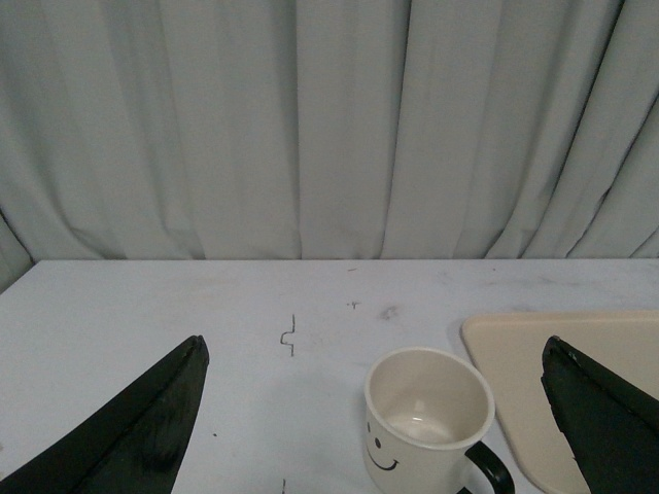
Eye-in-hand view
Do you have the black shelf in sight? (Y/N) N
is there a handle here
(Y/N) Y
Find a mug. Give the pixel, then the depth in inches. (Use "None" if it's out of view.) (426, 422), 15 inches
